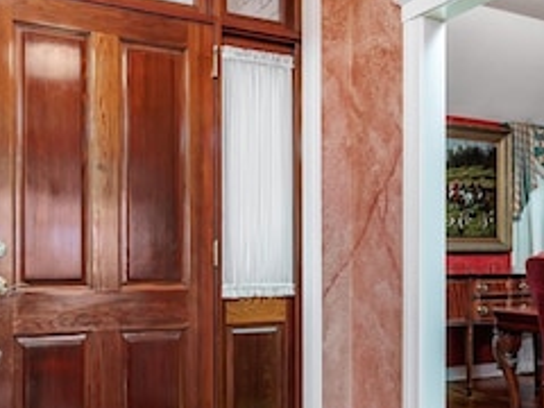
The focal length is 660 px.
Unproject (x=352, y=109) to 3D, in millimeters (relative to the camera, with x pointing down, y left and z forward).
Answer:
(-420, -357, 3145)

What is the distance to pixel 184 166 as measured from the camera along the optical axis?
9.13 feet

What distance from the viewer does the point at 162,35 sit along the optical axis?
2.78 meters

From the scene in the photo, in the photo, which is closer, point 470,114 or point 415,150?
point 415,150

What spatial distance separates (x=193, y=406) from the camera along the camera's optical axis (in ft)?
8.91

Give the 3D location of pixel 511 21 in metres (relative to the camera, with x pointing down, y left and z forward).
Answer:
(-1.42, -1.87, 5.60)

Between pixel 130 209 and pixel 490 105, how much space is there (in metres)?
4.62

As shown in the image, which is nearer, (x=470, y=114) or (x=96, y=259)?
(x=96, y=259)

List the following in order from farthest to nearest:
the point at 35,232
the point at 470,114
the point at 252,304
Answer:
the point at 470,114 → the point at 252,304 → the point at 35,232

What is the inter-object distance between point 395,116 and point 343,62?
46 centimetres

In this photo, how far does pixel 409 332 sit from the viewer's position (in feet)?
8.93

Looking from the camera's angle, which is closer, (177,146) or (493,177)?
(177,146)

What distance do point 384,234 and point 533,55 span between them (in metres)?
3.78

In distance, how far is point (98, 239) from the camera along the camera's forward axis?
8.44 feet

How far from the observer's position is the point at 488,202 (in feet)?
21.3

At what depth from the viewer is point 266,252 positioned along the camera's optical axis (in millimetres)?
2950

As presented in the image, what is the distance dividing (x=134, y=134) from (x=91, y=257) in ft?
1.75

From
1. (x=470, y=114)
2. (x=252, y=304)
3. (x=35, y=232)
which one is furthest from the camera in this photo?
(x=470, y=114)

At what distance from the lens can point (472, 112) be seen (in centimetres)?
640

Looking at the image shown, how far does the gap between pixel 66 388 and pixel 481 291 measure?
432cm

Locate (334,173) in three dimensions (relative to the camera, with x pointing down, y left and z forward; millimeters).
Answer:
(-129, -276, 3124)

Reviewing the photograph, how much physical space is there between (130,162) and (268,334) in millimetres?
989

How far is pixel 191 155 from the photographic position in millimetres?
2799
